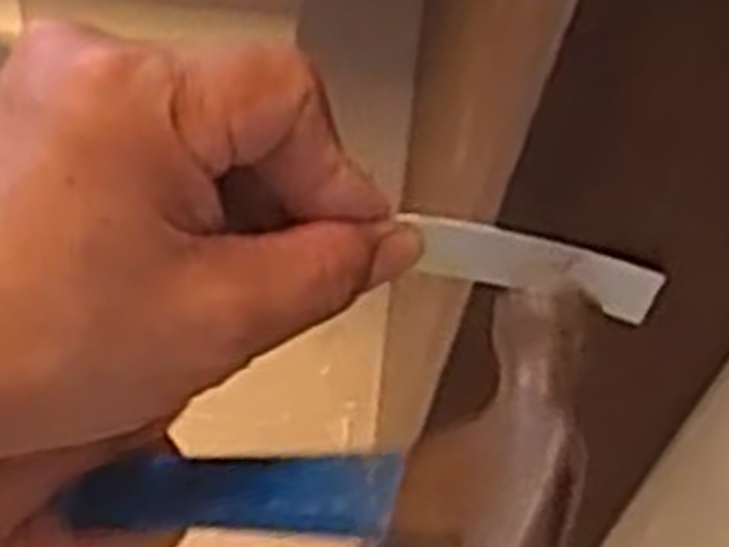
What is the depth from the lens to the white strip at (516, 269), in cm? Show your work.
Edge pixels: (398, 219), (663, 285)
Real size parallel to the image plane ≈ 6.8 cm
Apparent size = √((663 − 398)² + (285 − 219)²) = 273 px
Focal length ≈ 1500 px
Depth = focal length × real size / apparent size = 1500 × 6.8 / 273 = 37.4 cm
